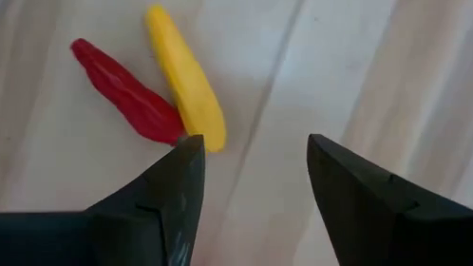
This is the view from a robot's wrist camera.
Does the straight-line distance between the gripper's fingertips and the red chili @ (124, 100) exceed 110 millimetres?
nope
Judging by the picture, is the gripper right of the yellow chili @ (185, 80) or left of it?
right
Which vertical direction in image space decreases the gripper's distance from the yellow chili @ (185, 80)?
up
